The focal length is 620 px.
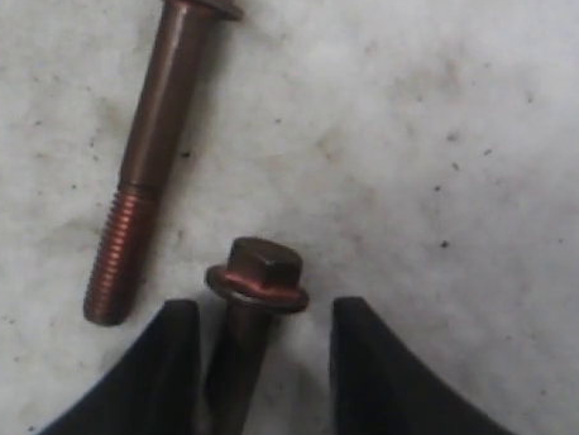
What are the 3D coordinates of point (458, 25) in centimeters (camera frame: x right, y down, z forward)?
(3.4, -3.9, 12.6)

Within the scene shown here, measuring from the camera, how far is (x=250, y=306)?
11.3 cm

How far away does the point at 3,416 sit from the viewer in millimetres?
129

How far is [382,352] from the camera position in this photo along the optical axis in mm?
96

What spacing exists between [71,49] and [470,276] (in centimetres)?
9.4

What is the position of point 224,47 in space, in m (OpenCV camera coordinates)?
(-0.013, -0.035, 0.124)

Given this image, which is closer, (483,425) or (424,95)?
(483,425)

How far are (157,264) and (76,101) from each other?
0.037m

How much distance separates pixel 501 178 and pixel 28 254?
98 mm

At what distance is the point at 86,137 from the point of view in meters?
0.124

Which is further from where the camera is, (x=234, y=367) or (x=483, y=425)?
(x=234, y=367)

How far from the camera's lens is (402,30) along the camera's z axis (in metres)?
0.125

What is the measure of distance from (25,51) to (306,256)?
7.1 centimetres

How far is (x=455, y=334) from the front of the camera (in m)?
0.132

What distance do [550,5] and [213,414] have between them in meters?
0.105

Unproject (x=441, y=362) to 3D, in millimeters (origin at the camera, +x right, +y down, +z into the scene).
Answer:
(31, 30, 133)

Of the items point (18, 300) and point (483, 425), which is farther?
point (18, 300)

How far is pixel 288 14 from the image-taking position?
12.4cm

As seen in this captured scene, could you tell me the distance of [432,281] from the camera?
13.1cm

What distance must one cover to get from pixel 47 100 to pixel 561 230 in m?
0.109

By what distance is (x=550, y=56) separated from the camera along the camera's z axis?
0.128 metres
